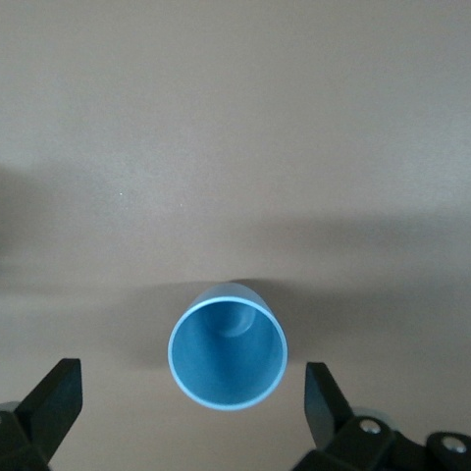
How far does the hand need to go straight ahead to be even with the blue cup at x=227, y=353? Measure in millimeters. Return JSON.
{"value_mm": 160}
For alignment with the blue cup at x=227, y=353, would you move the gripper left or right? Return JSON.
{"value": "right"}
